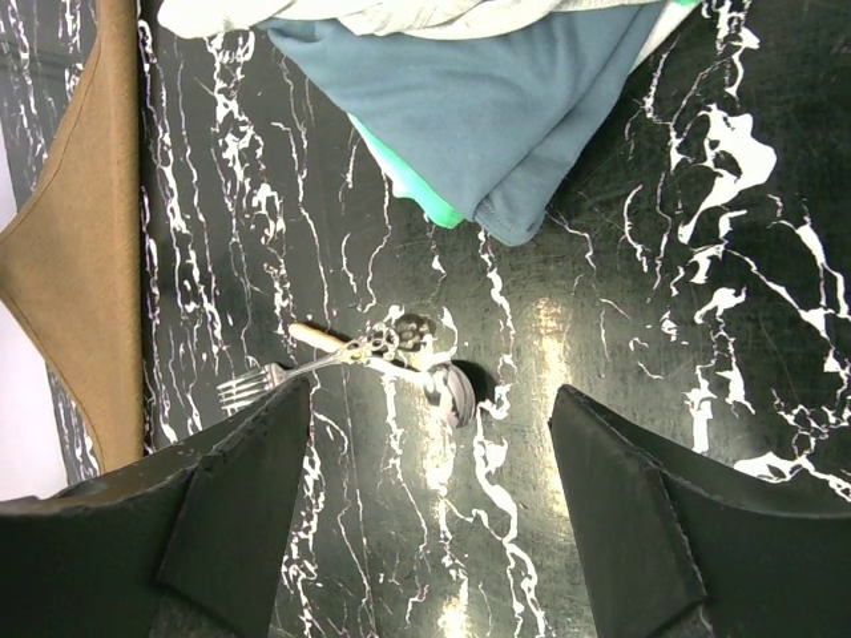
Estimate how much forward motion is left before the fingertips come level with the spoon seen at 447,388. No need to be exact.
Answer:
8 centimeters
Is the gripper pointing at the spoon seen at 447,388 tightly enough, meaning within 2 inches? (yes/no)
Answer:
No
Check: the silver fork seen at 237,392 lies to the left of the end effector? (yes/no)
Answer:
Yes
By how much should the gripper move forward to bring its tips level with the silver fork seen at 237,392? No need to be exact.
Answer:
16 centimeters
